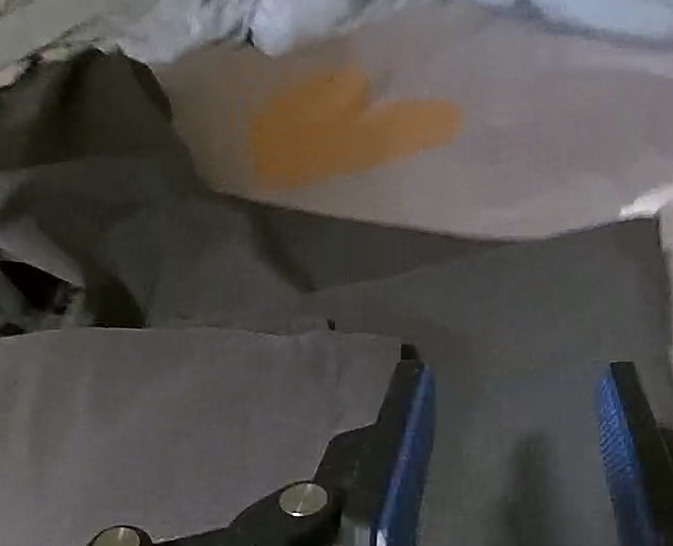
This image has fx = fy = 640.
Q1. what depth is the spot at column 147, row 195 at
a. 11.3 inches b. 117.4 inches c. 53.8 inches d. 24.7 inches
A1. a. 11.3 inches

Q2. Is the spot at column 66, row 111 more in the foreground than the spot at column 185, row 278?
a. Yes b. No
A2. b. No

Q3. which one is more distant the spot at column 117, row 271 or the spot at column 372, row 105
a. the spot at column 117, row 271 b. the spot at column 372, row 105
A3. b. the spot at column 372, row 105

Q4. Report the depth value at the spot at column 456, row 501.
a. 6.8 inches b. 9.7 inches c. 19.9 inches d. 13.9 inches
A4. a. 6.8 inches

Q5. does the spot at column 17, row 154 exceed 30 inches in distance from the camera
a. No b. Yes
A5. a. No

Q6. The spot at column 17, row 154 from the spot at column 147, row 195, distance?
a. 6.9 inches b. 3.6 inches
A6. b. 3.6 inches

